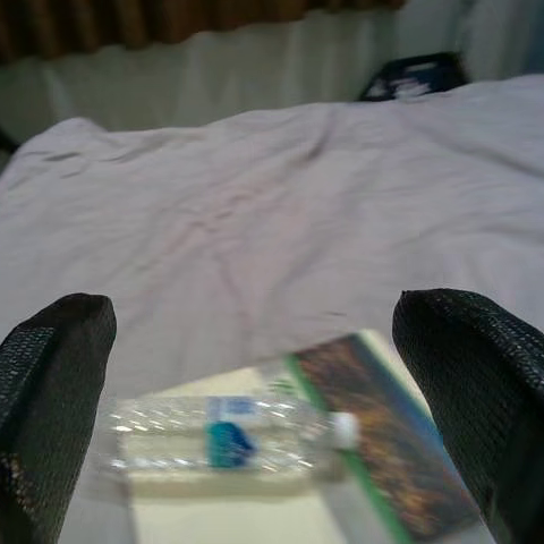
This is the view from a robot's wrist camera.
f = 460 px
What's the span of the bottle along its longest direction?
206 mm.
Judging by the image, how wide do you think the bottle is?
54 mm.
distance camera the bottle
385 mm.
